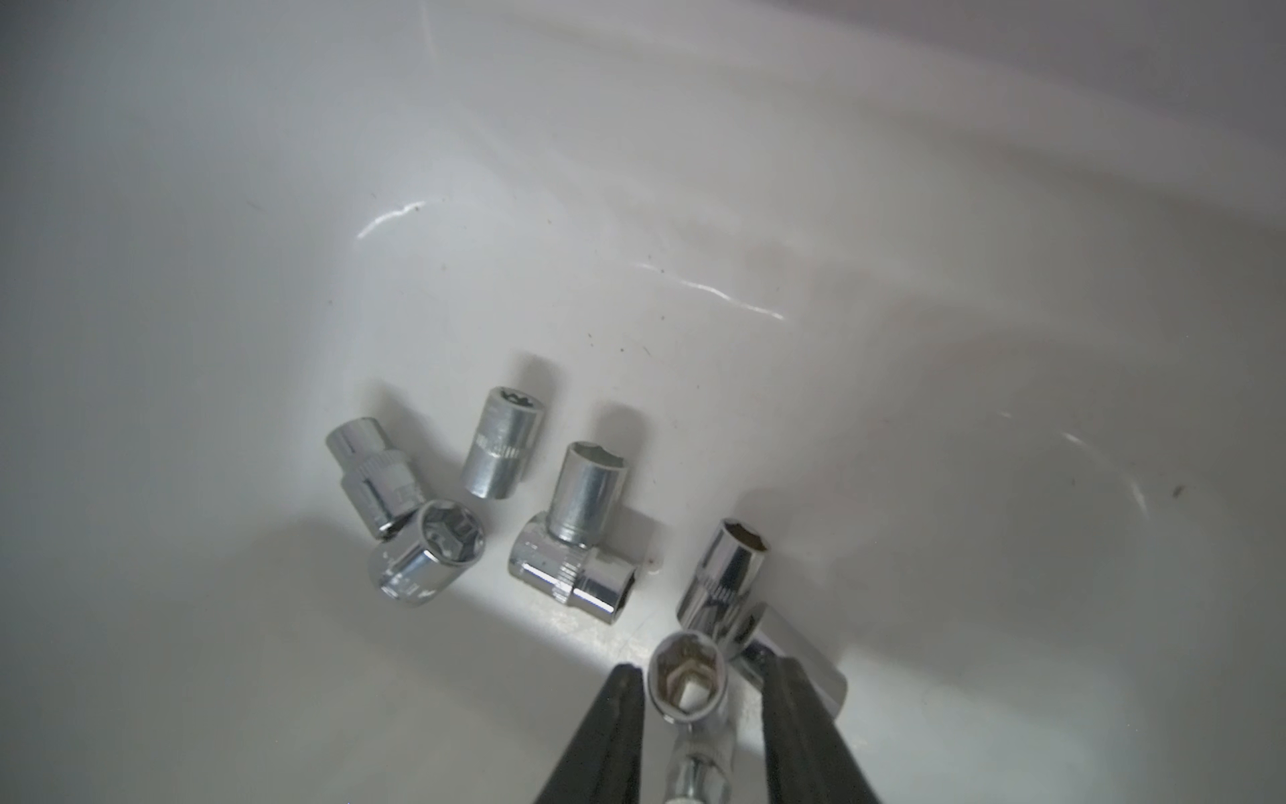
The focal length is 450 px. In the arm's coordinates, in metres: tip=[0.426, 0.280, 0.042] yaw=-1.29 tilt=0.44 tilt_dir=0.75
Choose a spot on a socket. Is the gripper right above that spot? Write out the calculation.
Socket: pixel (689, 687)
Spot straight below the gripper: (686, 674)
Gap right in the image ≈ 0.001 m
Gap up in the image ≈ -0.001 m
Image right, in the arm's axes = (cos(yaw), sin(yaw)) = (cos(-1.29), sin(-1.29)) = (0.277, -0.961)
Image up, in the arm's axes = (-sin(yaw), cos(yaw)) = (0.961, 0.277)
Move = gap right * image right + gap up * image up = 0.001 * (0.277, -0.961) + (-0.001) * (0.961, 0.277) = (-0.001, -0.001) m
Goal = tip + move = (0.426, 0.280) + (-0.001, -0.001) = (0.425, 0.279) m
Distance to move = sqrt((-0.001)^2 + (-0.001)^2) = 0.001 m
Lined up (within 0.02 m)? 0.001 < 0.02, so yes
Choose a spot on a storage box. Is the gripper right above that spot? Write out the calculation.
Storage box: pixel (696, 173)
Spot straight below the gripper: (686, 674)
Gap right in the image ≈ -0.002 m
Gap up in the image ≈ 0.102 m
Image right, in the arm's axes = (cos(yaw), sin(yaw)) = (cos(-1.29), sin(-1.29)) = (0.277, -0.961)
Image up, in the arm's axes = (-sin(yaw), cos(yaw)) = (0.961, 0.277)
Move = gap right * image right + gap up * image up = -0.002 * (0.277, -0.961) + 0.102 * (0.961, 0.277) = (0.097, 0.030) m
Goal = tip + move = (0.426, 0.280) + (0.097, 0.030) = (0.523, 0.310) m
Distance to move = sqrt(0.097^2 + 0.030^2) = 0.102 m
Lined up (within 0.02 m)? 0.102 >= 0.02, so no
